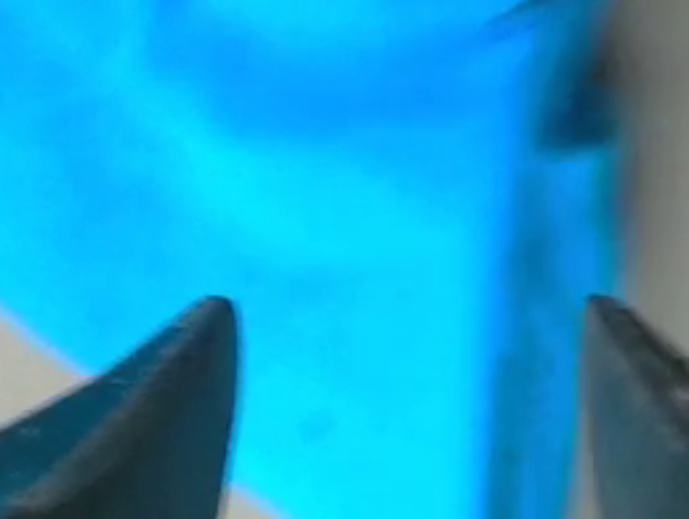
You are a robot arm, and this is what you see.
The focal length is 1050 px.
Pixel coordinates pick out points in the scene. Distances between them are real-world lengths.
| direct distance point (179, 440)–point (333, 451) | 162 millimetres. |
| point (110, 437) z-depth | 96 millimetres. |
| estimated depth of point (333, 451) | 274 millimetres. |
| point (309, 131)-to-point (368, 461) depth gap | 46 millimetres. |
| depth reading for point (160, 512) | 109 millimetres. |
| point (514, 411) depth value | 222 millimetres. |
